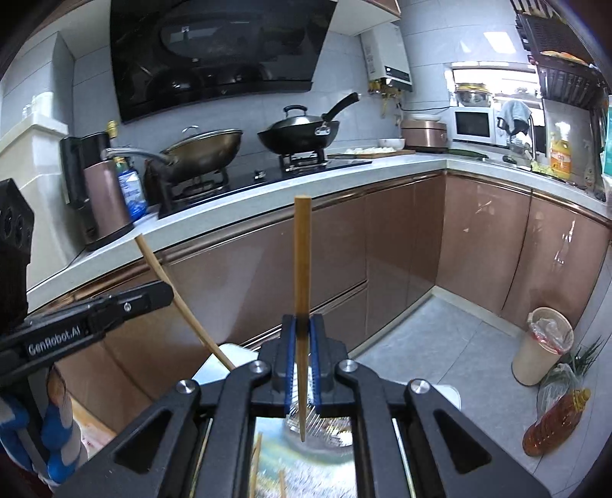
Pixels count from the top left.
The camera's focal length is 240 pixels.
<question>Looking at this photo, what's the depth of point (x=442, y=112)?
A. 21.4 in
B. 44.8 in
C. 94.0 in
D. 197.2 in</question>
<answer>B</answer>
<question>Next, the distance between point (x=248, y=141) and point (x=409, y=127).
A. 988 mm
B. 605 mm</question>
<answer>A</answer>
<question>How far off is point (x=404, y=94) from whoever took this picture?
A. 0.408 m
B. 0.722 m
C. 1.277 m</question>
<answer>C</answer>
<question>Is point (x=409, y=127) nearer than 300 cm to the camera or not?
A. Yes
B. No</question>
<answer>A</answer>
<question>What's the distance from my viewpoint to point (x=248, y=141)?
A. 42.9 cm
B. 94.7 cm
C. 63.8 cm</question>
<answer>B</answer>
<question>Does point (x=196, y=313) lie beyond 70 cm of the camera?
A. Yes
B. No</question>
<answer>B</answer>
